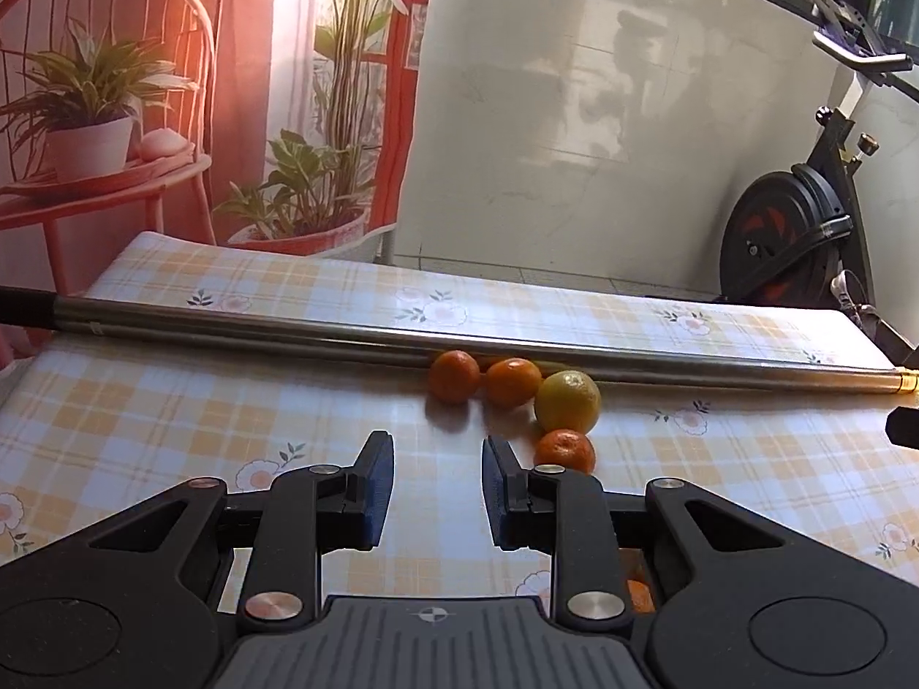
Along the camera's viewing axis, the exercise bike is 1130 mm out.
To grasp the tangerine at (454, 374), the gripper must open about 35 mm.
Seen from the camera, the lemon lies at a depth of 353 mm.
